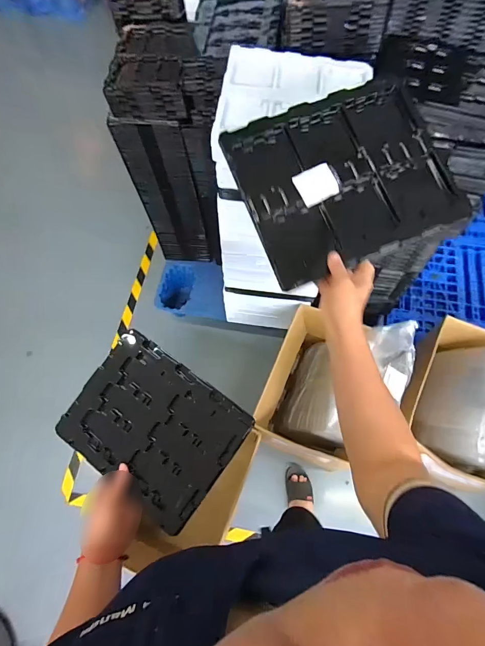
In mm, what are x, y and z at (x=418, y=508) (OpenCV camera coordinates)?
(163, 173, 303)

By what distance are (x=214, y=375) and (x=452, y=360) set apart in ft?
3.35

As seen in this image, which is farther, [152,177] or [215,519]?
[152,177]

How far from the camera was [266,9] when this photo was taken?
0.92 meters

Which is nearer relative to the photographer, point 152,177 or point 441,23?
point 441,23

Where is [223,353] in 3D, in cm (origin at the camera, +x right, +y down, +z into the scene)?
(-9.3, 15.6, 169.4)

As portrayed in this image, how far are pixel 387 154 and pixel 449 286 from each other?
1165 millimetres

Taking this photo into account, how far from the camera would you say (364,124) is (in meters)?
0.59

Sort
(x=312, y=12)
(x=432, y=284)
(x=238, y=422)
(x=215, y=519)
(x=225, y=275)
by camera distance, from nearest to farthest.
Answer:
(x=238, y=422)
(x=312, y=12)
(x=215, y=519)
(x=225, y=275)
(x=432, y=284)

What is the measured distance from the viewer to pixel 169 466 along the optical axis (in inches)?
21.42

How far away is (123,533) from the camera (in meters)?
0.51

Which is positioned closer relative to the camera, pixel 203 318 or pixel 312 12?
pixel 312 12

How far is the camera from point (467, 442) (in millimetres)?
1002

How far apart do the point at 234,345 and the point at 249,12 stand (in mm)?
1169

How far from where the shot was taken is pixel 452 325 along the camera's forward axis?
1.17m

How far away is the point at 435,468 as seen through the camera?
1006 mm

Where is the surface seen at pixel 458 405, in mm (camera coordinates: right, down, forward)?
(702, 272, 1085)

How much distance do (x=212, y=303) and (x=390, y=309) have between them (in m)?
0.78

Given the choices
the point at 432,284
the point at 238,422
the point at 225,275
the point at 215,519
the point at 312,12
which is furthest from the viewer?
the point at 432,284

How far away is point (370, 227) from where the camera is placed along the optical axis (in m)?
0.55

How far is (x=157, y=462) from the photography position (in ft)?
1.81

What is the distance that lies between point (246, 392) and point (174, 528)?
1.18 meters

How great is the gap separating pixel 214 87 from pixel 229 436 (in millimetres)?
844
